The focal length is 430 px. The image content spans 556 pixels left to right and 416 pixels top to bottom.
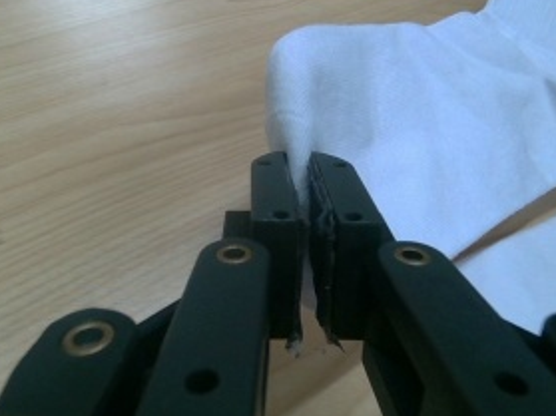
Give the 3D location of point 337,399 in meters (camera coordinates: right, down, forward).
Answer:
(0.018, 0.058, 0.132)

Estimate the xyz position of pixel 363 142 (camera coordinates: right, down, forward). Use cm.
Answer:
(2.9, -2.3, 14.8)

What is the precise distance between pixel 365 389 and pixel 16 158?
147 mm

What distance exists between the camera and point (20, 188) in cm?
15.2

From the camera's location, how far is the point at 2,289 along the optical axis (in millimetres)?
133

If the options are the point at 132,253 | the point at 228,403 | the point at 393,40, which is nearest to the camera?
the point at 228,403

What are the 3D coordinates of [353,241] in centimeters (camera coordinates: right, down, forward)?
(1.4, 0.6, 8.3)

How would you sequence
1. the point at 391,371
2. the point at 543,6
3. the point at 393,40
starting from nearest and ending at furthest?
the point at 391,371 → the point at 393,40 → the point at 543,6

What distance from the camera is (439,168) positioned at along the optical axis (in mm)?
155

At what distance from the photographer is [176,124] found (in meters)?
0.18

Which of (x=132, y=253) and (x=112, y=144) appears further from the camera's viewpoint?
(x=112, y=144)

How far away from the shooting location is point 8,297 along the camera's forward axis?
0.434ft

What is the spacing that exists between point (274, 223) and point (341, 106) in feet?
0.24

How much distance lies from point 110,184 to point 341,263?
4.22 inches

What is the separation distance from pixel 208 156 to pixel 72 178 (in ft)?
0.17

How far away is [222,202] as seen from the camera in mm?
161

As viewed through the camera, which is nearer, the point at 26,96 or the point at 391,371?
the point at 391,371

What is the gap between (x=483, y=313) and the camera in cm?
6.3

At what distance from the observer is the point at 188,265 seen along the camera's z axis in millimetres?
146

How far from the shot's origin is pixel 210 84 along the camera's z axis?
19.2cm

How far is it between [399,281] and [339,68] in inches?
3.67

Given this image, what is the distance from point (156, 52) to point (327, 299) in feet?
0.51

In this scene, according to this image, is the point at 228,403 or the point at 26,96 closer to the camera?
the point at 228,403
